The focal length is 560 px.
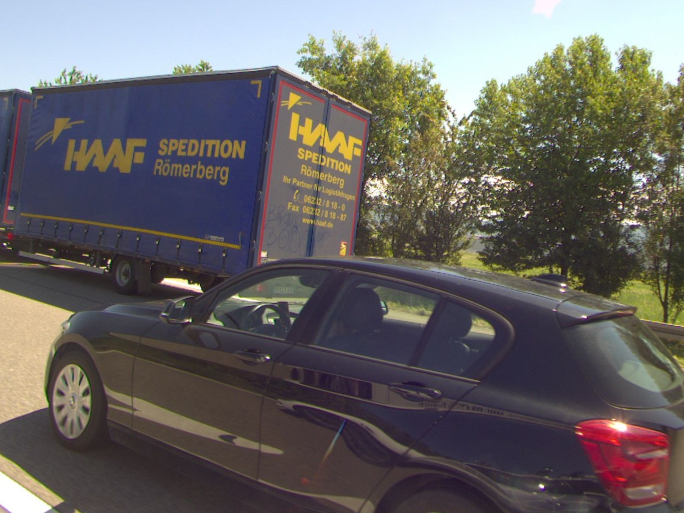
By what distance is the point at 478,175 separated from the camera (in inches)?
751

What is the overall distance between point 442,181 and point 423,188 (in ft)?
3.27

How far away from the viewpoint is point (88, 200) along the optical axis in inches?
468

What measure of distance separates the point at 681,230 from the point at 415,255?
9162 millimetres

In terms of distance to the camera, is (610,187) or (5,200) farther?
(610,187)

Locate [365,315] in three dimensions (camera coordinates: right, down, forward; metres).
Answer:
(0.12, 0.27, 2.61)

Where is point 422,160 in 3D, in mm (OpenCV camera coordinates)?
(3467, -3971, 23568)

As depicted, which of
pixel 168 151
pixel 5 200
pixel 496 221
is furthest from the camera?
pixel 496 221

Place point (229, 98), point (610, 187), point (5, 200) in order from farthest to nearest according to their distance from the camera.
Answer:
1. point (610, 187)
2. point (5, 200)
3. point (229, 98)

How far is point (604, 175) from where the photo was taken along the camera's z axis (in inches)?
653

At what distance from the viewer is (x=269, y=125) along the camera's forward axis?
8813 mm

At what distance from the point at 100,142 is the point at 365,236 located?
5.90 meters

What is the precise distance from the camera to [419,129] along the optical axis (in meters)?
23.1

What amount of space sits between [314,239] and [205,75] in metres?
3.60

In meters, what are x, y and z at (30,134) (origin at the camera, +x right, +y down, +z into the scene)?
(-6.92, -2.66, 13.61)

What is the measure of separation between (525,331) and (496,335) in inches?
6.5

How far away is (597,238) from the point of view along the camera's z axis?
16318 mm

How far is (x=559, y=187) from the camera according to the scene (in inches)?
647

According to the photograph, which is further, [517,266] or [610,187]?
[517,266]

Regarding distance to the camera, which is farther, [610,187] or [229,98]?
[610,187]

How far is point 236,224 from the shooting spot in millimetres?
9113

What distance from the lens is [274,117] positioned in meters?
8.78

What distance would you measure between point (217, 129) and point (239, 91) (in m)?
0.74
